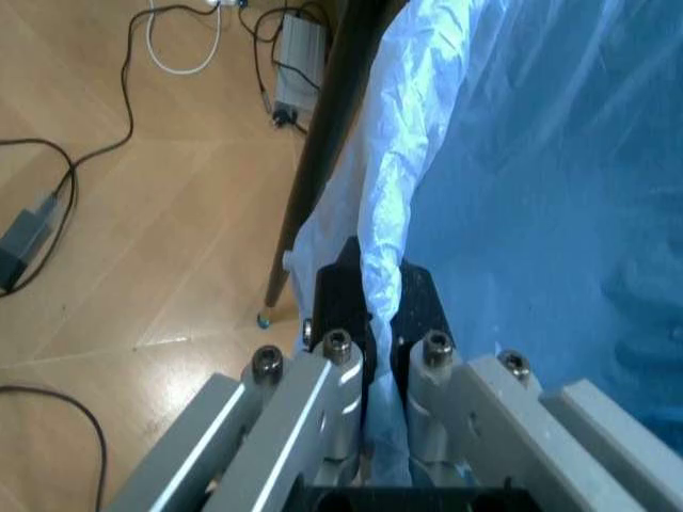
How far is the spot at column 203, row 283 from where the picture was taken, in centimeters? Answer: 83.3 centimeters
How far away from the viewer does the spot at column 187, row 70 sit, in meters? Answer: 0.980 meters
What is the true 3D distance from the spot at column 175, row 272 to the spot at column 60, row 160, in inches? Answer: 13.5 inches
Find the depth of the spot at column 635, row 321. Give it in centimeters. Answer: 20.1 centimeters
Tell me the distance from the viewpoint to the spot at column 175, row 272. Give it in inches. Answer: 32.4 inches
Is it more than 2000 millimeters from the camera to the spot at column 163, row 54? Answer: no
